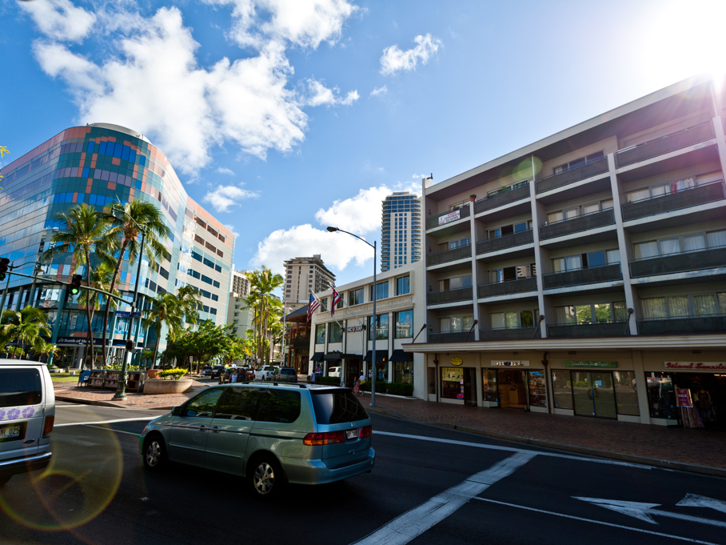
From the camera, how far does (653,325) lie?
18.7 m

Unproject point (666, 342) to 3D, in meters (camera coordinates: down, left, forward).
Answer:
(3.11, -13.40, 16.55)

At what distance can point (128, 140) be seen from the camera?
195ft

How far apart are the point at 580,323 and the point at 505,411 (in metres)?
6.60

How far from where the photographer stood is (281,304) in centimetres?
5363

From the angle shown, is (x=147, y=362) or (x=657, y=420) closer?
(x=657, y=420)

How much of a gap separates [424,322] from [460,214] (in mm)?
8624

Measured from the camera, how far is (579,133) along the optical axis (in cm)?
2319

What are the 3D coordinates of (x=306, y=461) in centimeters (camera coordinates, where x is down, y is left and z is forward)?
(277, 82, 565)

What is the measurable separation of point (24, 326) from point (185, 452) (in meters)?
36.8

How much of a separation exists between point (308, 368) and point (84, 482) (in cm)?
4596

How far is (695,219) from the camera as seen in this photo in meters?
18.6

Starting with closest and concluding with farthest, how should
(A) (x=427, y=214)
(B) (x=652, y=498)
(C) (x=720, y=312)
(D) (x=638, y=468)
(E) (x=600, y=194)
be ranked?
(B) (x=652, y=498)
(D) (x=638, y=468)
(C) (x=720, y=312)
(E) (x=600, y=194)
(A) (x=427, y=214)

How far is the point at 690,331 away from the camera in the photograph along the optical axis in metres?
17.7

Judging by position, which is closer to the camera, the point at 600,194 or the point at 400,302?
the point at 600,194

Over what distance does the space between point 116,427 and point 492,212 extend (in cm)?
2353

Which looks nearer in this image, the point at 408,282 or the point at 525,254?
the point at 525,254

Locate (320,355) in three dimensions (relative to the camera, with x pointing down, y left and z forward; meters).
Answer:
(9.52, 4.81, 43.99)

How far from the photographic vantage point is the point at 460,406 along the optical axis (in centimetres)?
2442

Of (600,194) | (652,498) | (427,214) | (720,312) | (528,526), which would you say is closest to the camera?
(528,526)

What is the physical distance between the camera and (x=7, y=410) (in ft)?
18.9

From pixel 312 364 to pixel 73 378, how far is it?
23.4m

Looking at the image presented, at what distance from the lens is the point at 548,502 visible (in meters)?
6.44
